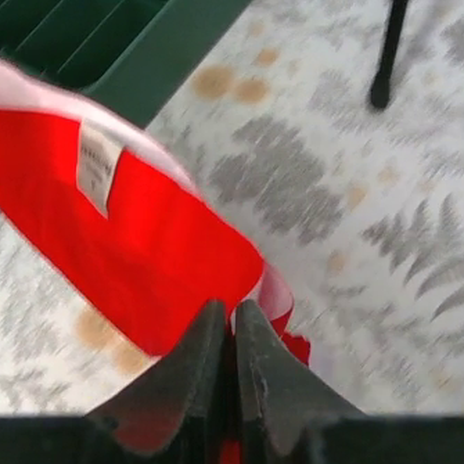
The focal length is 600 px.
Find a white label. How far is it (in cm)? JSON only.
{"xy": [100, 153], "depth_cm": 26.9}
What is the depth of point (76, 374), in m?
0.46
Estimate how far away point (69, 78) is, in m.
0.51
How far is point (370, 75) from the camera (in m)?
0.51
